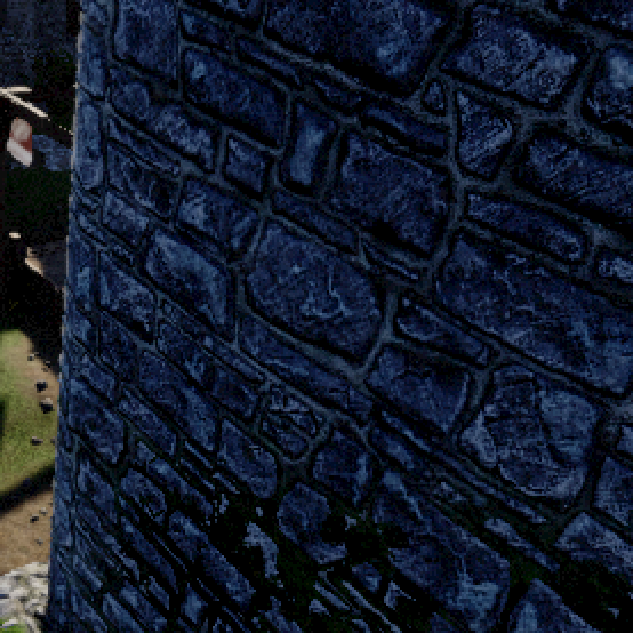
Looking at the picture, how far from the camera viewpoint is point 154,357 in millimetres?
5027

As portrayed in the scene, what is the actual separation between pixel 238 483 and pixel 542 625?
2050mm

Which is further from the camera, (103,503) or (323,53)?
(103,503)

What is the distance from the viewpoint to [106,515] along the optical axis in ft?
19.7

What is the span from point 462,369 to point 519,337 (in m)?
0.32

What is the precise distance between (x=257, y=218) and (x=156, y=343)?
1.35 meters

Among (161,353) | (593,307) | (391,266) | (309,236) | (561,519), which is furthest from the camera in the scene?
(161,353)

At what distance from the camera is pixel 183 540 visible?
531cm

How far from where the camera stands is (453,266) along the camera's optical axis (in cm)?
344

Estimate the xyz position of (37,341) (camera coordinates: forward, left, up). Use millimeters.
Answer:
(21190, 8444, -805)

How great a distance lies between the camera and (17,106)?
1790 cm

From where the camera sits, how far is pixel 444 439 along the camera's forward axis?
3.65 meters

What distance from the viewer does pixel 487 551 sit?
362 cm

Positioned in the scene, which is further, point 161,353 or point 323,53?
point 161,353

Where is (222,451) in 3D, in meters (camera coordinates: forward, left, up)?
(4.77, 0.64, -0.92)

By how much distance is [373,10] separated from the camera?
136 inches

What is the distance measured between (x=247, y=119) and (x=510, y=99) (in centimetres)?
144

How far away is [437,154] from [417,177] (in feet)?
0.45

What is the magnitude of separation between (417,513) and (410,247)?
138 centimetres

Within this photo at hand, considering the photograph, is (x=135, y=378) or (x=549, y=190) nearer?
(x=549, y=190)

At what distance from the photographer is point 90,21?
4.77 meters

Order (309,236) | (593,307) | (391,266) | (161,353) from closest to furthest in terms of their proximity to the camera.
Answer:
(593,307) < (391,266) < (309,236) < (161,353)

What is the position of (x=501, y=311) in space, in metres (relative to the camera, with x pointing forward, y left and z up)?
(3.33, -0.77, -0.01)
